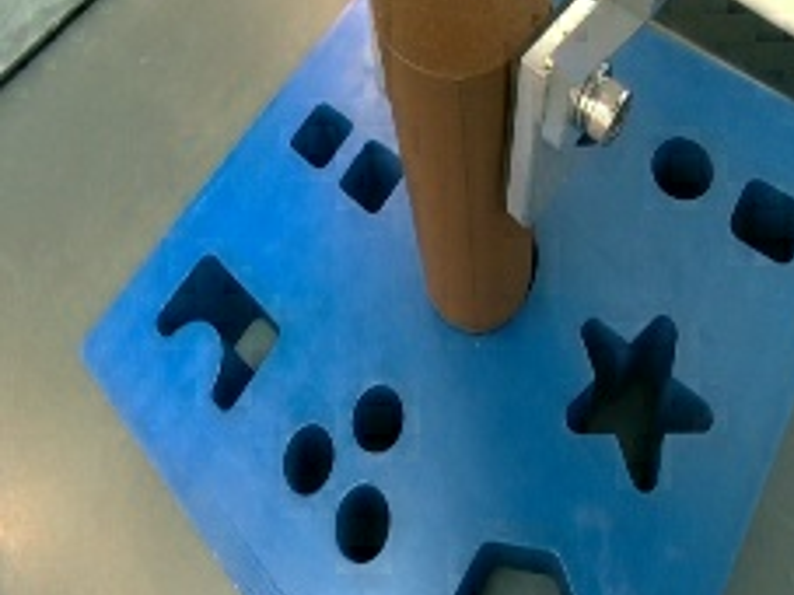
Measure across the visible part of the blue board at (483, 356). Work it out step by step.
Physical span ≈ 23.6 cm
Edge pixels: (170, 238), (769, 465)
Span in the image = sqrt((769 - 170)^2 + (465 - 238)^2) = 641 px
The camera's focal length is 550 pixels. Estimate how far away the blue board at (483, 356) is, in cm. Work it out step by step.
Distance = focal length * physical span / span in the image = 550 * 23.6 / 641 = 20.2 cm
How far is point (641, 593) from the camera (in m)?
0.159
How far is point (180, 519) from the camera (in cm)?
24.0
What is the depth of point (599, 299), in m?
0.196
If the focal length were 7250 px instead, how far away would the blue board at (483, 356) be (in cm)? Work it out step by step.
Distance = focal length * physical span / span in the image = 7250 * 23.6 / 641 = 266.9 cm
